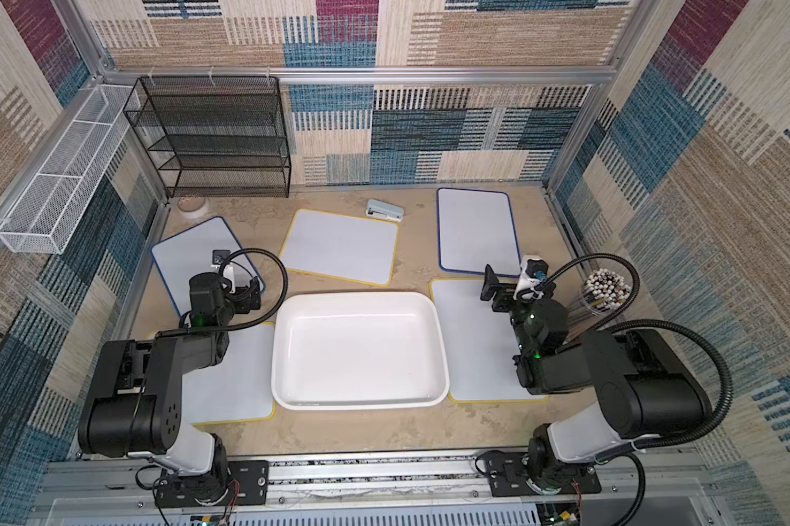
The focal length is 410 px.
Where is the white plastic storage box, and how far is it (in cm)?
(362, 351), 89.9 cm
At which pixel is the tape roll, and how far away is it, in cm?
(189, 203), 119.9 cm
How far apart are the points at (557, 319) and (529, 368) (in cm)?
10.2
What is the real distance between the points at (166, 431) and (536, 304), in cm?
61.2
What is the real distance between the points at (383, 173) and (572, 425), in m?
0.815
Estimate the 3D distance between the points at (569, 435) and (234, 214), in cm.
93.3
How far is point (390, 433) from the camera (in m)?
0.809
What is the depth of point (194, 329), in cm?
74.6
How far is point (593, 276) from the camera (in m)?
0.813
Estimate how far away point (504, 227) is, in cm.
113.8
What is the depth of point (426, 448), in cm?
79.4
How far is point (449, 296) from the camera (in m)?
0.989
